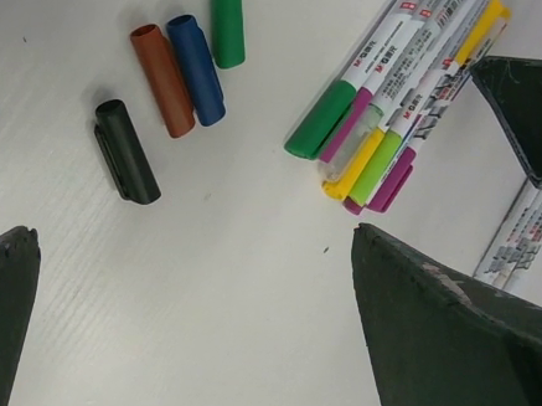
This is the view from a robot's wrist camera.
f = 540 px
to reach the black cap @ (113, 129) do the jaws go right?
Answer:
no
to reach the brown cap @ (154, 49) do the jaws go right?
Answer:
no
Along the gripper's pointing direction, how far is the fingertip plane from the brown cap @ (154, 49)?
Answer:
about 7.0 cm
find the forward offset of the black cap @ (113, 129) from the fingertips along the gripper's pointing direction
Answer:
about 5.0 cm
